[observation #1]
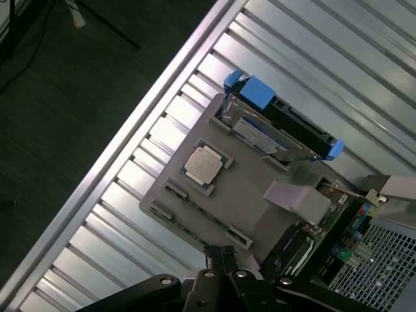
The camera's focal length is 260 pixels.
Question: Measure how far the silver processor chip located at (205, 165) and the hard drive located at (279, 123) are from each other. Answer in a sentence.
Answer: From the silver processor chip located at (205, 165) to the hard drive located at (279, 123) it is 0.153 m.

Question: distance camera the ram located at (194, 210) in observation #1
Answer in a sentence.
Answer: The ram located at (194, 210) in observation #1 is at a depth of 0.369 m.

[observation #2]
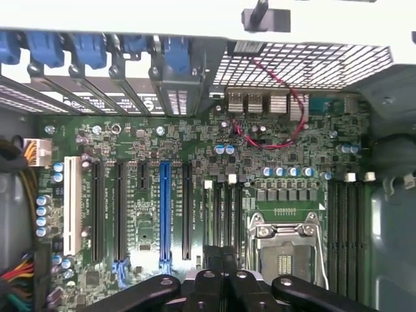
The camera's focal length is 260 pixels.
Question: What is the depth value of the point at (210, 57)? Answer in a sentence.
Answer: The point at (210, 57) is at a depth of 0.150 m.

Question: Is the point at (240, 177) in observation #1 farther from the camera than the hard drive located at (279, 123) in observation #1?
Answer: Yes

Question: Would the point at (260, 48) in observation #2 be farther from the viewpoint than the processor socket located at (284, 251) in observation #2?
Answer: No

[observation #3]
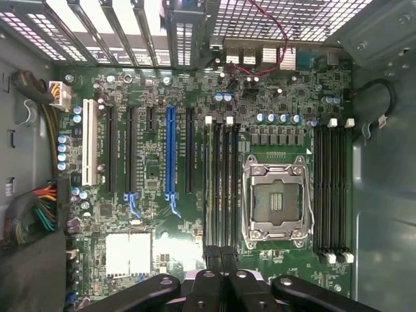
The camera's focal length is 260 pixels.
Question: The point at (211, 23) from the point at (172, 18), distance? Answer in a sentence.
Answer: From the point at (211, 23) to the point at (172, 18) it is 0.057 m.

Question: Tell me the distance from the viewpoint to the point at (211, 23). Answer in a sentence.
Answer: The camera is separated from the point at (211, 23) by 0.222 m.

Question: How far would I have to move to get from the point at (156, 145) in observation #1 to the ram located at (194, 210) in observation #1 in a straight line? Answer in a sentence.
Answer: The segment joining the point at (156, 145) in observation #1 and the ram located at (194, 210) in observation #1 has a length of 0.111 m.

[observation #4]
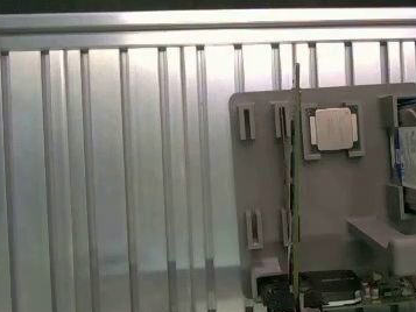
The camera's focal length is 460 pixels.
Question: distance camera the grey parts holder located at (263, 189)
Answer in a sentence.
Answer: From the look of it, the grey parts holder located at (263, 189) is 0.479 m from the camera.

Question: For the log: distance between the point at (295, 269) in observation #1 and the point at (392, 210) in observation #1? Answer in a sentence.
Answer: A straight line from the point at (295, 269) in observation #1 to the point at (392, 210) in observation #1 would be 0.145 m long.

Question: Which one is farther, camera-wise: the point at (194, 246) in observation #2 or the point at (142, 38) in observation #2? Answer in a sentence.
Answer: Between the point at (194, 246) in observation #2 and the point at (142, 38) in observation #2, the object deeper in the scene is the point at (194, 246) in observation #2.

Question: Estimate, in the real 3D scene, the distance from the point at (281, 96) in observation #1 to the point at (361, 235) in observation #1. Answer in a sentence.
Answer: From the point at (281, 96) in observation #1 to the point at (361, 235) in observation #1 it is 0.220 m.

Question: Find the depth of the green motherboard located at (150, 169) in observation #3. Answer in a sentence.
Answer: The camera is separated from the green motherboard located at (150, 169) in observation #3 by 0.273 m.

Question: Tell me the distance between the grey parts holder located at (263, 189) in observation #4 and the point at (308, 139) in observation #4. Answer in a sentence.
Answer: The Euclidean distance from the grey parts holder located at (263, 189) in observation #4 to the point at (308, 139) in observation #4 measures 0.070 m.

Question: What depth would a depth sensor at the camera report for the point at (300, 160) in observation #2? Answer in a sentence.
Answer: The range from the camera to the point at (300, 160) in observation #2 is 0.254 m.

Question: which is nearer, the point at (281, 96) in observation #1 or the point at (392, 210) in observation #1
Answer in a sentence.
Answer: Of the point at (392, 210) in observation #1 and the point at (281, 96) in observation #1, the one nearer the lens is the point at (392, 210) in observation #1.

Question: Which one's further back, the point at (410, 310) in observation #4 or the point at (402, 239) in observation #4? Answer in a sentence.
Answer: Of the point at (410, 310) in observation #4 and the point at (402, 239) in observation #4, the more distant from the viewpoint is the point at (410, 310) in observation #4.

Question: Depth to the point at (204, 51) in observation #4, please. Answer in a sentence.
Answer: The z-distance from the camera to the point at (204, 51) in observation #4 is 0.489 m.

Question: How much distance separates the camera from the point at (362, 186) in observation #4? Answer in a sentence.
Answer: The z-distance from the camera to the point at (362, 186) in observation #4 is 0.475 m.

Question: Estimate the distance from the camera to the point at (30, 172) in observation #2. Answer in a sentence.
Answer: The estimated depth of the point at (30, 172) in observation #2 from the camera is 0.221 m.

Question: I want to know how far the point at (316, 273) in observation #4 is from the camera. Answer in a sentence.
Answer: From where the picture was taken, the point at (316, 273) in observation #4 is about 0.453 m away.

